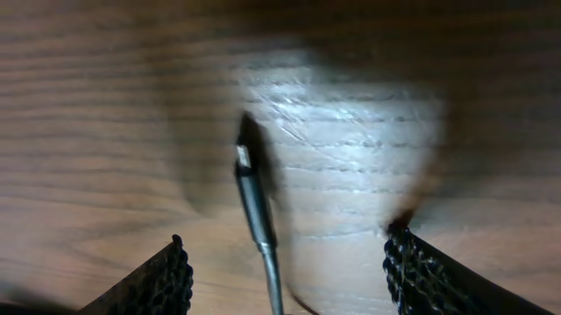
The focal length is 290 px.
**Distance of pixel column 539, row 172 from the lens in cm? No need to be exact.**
Approximately 7 cm.

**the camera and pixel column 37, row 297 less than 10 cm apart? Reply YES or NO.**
NO.

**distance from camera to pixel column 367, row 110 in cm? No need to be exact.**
Approximately 6 cm.

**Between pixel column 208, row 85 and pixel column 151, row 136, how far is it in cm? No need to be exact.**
Approximately 3 cm.

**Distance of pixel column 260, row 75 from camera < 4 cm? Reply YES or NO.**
NO.

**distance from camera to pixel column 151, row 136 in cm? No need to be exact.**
Approximately 8 cm.

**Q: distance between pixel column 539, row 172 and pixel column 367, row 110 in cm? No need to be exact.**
Approximately 5 cm.

